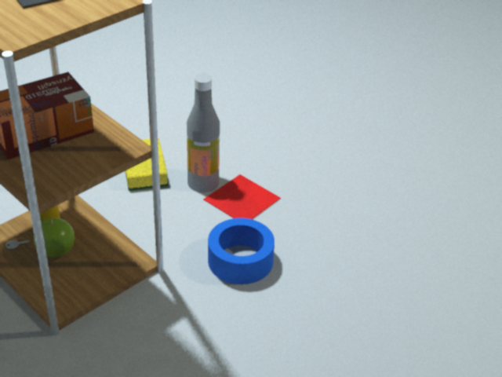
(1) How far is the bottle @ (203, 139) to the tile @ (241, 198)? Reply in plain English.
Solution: Roughly 0.14 meters.
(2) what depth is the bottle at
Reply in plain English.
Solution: Looks like 1.48 meters.
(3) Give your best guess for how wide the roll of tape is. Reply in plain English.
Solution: That'd be about 0.11 meters.
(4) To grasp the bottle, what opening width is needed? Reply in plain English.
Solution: It's about 0.06 meters across.
